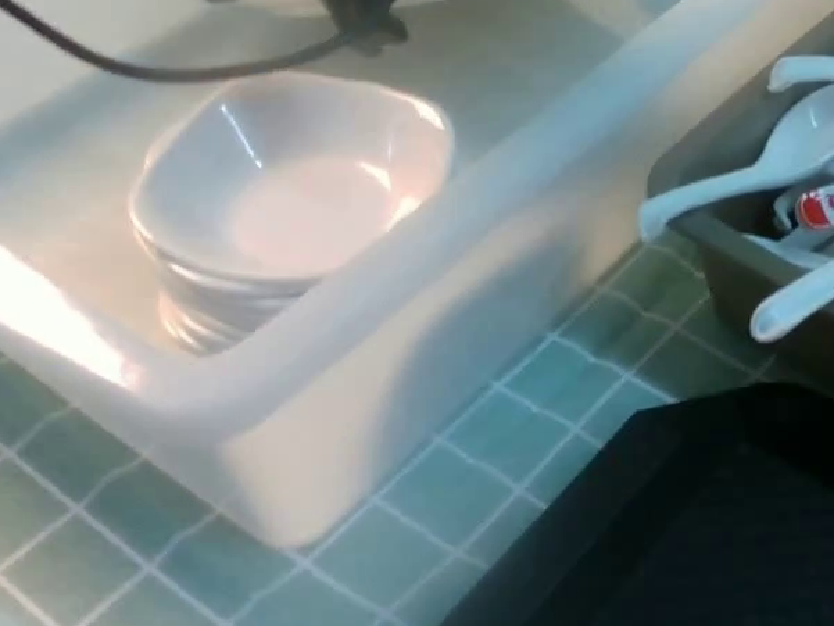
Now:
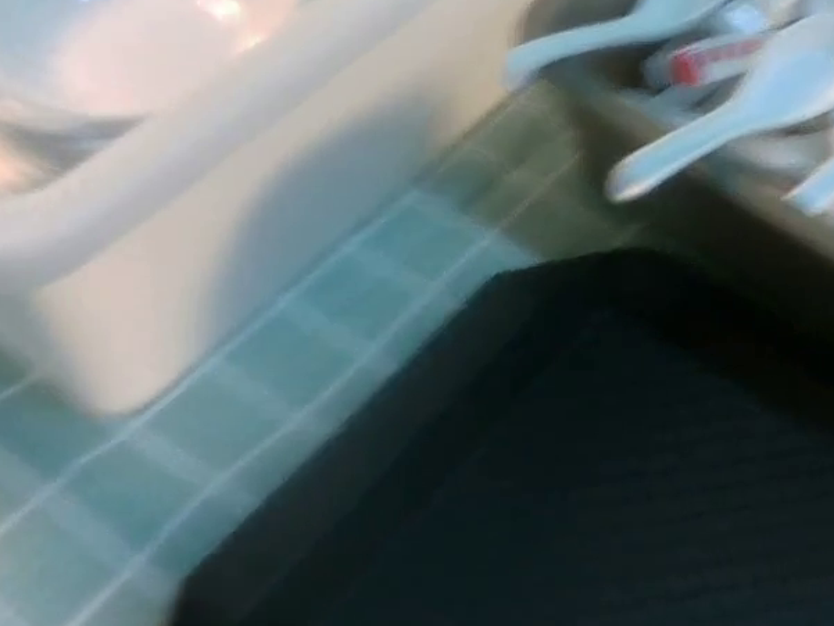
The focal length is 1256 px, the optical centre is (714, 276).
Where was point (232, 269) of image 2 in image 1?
[392, 416]
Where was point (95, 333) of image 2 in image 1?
[270, 480]
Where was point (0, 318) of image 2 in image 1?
[185, 467]
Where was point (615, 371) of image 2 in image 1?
[755, 509]
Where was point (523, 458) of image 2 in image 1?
[668, 598]
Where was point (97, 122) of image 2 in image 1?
[268, 283]
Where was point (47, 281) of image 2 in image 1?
[235, 431]
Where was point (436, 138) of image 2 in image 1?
[572, 283]
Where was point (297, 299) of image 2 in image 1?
[449, 443]
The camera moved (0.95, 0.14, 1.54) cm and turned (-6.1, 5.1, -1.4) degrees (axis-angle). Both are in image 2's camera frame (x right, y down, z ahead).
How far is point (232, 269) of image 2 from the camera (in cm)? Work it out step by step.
In image 1: (392, 416)
Lens distortion: small
Corrected for the turn = (392, 416) rotated by (6.1, -5.1, 1.4) degrees = (270, 274)
Parallax in x = 270 − 232 = 38 px
Pixels from centre = 270 − 714 = -444 px
Depth = (focal length × move right − pixels from centre × move ahead) / parallax = (1256 × 0.95 − (-444) × 1.54) / 38 = (1193.2 − (-683.76)) / 38 = 1876.96 / 38 = 49.4 cm
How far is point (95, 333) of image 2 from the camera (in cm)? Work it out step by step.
In image 1: (270, 480)
Lens distortion: small
Corrected for the turn = (270, 480) rotated by (6.1, -5.1, 1.4) degrees = (142, 337)
Parallax in x = 142 − 95 = 47 px
Pixels from centre = 142 − 714 = -572 px
Depth = (focal length × move right − pixels from centre × move ahead) / parallax = (1256 × 0.95 − (-572) × 1.54) / 47 = (1193.2 − (-880.88)) / 47 = 2074.08 / 47 = 44.1 cm
